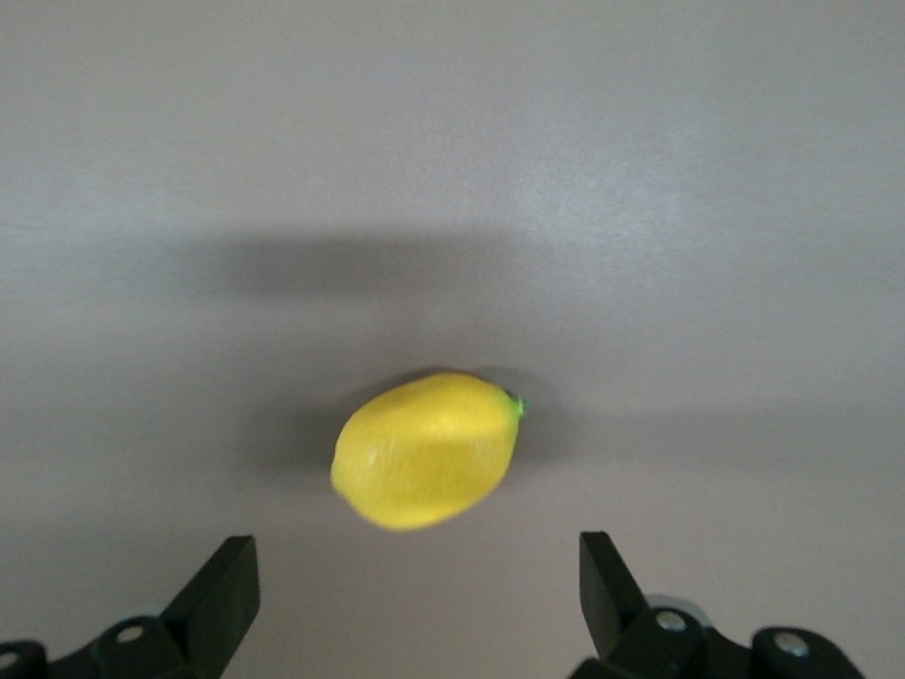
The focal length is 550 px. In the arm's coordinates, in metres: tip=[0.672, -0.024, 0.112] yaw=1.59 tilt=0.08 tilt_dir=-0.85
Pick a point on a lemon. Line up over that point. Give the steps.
Lemon: at (426, 449)
Where the gripper would land: (439, 453)
Offset right in the image ≈ -0.006 m
Offset up in the image ≈ 0.002 m
Image right, in the arm's axes = (cos(yaw), sin(yaw)) = (cos(1.59), sin(1.59)) = (-0.019, 1.000)
Image up, in the arm's axes = (-sin(yaw), cos(yaw)) = (-1.000, -0.019)
Move = offset right × image right + offset up × image up = -0.006 × (-0.019, 1.000) + 0.002 × (-1.000, -0.019) = (-0.002, -0.006) m
Target = tip + move = (0.672, -0.024) + (-0.002, -0.006) = (0.670, -0.030) m
Length of the move = √((-0.002)² + (-0.006)²) = 0.006 m
Lined up before the move (within 0.02 m)? 0.006 < 0.02, so yes
